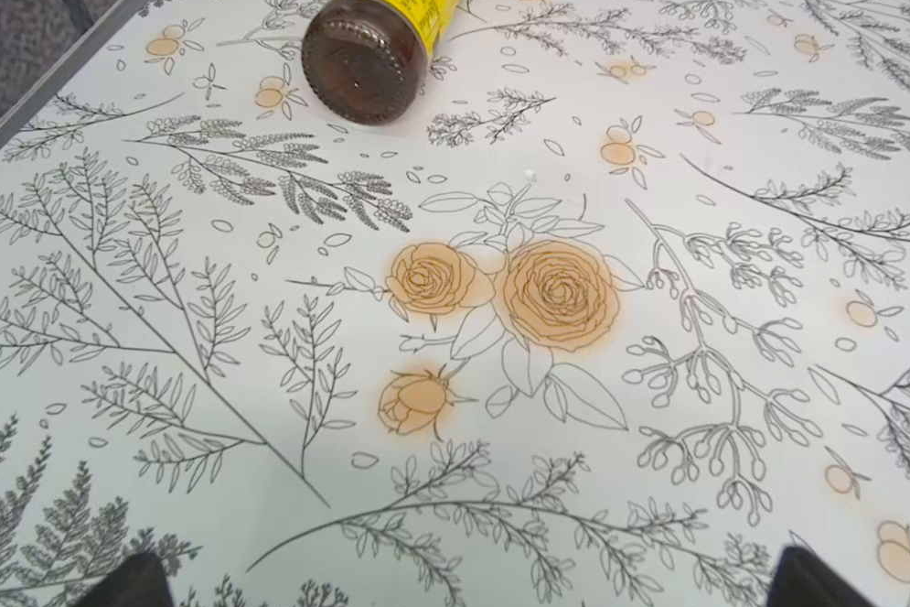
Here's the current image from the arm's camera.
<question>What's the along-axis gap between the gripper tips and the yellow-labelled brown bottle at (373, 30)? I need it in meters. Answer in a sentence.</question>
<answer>In the pointing direction, the distance still to close between the jaws and the yellow-labelled brown bottle at (373, 30) is 0.150 meters.</answer>
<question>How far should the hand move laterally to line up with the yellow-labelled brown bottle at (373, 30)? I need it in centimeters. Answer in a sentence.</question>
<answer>The lateral move that lines the hand up with the yellow-labelled brown bottle at (373, 30) is 2.8 centimeters to the left.</answer>
